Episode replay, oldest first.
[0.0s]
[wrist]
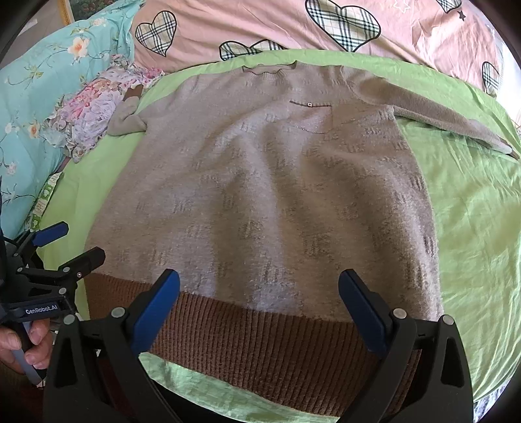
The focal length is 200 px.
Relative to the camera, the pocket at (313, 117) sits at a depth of 289 mm.
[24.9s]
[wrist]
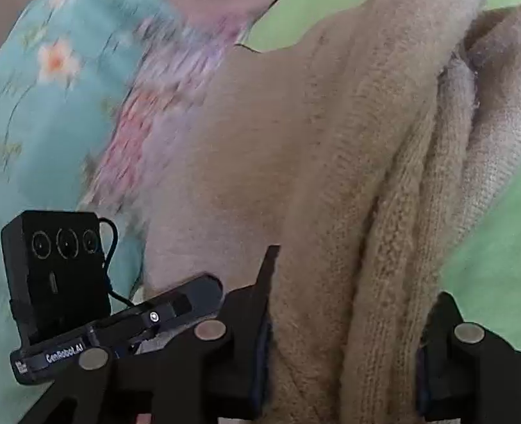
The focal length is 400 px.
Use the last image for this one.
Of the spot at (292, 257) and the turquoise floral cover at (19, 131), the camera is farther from the turquoise floral cover at (19, 131).
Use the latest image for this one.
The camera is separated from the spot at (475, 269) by 171 mm.
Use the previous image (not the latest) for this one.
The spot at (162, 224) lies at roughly 209 mm from the camera.
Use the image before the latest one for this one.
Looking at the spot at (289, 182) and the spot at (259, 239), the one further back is the spot at (289, 182).
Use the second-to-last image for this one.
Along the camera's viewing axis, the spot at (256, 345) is 130 mm out.
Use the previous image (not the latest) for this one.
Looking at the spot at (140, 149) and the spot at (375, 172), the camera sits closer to the spot at (375, 172).
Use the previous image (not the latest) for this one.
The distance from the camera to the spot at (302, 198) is 196 mm.
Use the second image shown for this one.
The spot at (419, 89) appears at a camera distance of 89 mm.
